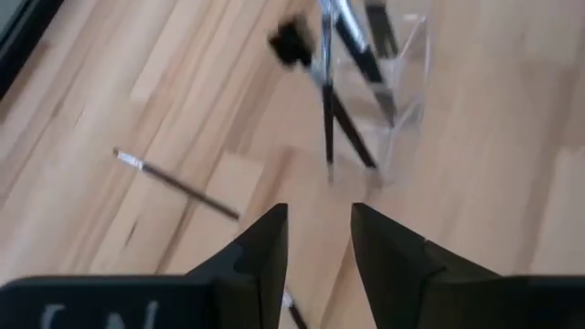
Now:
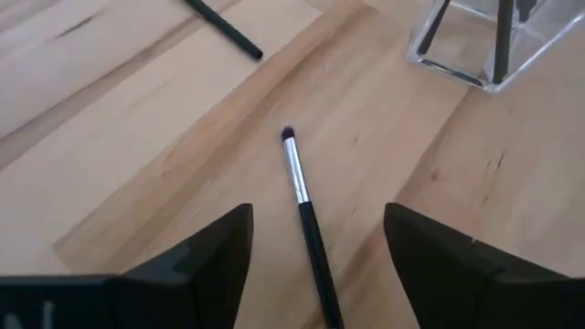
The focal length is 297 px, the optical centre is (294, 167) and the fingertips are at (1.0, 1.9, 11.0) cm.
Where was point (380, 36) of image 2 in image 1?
[305, 169]
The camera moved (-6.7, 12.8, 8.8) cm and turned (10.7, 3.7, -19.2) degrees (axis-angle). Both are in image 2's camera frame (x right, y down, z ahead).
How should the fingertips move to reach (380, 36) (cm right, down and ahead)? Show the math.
In image 1: (305, 169)
Lens distortion: small
Without the rotation = (305, 169) rotated by (-10.7, -3.7, 19.2) degrees = (275, 225)
Shift in y = 225 − 36 = 189 px
Pixels from centre = 225 − 167 = 58 px
Depth = (focal length × move down − pixels from centre × move ahead) / shift = (297 × 12.8 − 58 × 8.8) / 189 = (3801.6 − 510.4) / 189 = 3291.2 / 189 = 17.4 cm
Right of the camera = (x − centre x) × depth / focal length = (380 − 294) × 17.4 / 297 = 5.0 cm
Down from the camera = (y − centre y) × depth / focal length = (36 − 167) × 17.4 / 297 = -7.7 cm
Offset = (right, down, depth) − fingertips = (5.0, -7.7, 17.4) − (1.0, 1.9, 11.0) = (4.0, -9.6, 6.4) cm
Between the fingers? no
